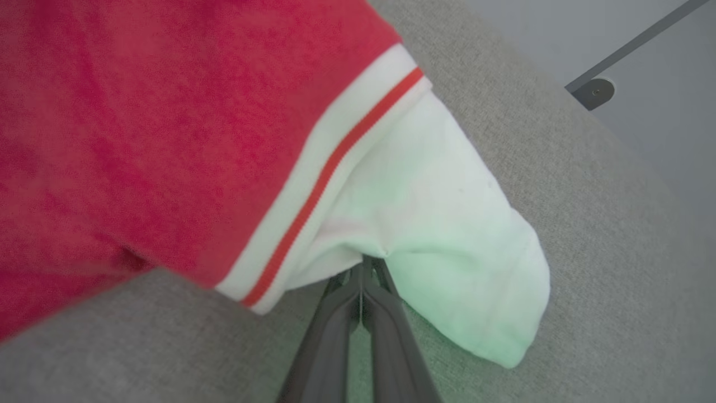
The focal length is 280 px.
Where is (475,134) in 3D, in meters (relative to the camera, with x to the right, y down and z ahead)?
(0.067, -0.038, 0.154)

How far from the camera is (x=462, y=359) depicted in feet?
0.40

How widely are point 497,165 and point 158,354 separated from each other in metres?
0.17

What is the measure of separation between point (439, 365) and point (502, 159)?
0.370ft

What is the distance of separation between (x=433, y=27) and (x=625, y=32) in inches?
12.39

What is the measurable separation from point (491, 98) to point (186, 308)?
0.19 m

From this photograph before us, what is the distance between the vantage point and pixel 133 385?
0.09m

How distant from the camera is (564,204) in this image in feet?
0.55

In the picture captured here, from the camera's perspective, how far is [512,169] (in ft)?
0.52

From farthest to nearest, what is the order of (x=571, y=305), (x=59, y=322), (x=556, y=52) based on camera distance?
(x=556, y=52) > (x=571, y=305) > (x=59, y=322)

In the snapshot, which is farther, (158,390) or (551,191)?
(551,191)

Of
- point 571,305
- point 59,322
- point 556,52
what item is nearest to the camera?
point 59,322

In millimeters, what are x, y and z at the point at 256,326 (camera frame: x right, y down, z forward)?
(-36, 46, 101)

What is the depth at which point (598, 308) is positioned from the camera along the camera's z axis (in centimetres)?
15.6

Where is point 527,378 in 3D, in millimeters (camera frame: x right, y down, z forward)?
(83, 85, 130)

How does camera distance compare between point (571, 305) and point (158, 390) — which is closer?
point (158, 390)

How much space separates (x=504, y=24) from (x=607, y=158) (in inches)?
10.48

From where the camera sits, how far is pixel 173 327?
94mm

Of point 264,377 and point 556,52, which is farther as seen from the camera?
point 556,52

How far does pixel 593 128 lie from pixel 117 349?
0.30 meters

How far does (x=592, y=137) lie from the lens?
0.20m

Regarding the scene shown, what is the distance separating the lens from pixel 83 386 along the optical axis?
0.08m

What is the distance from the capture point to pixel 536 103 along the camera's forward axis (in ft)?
0.60
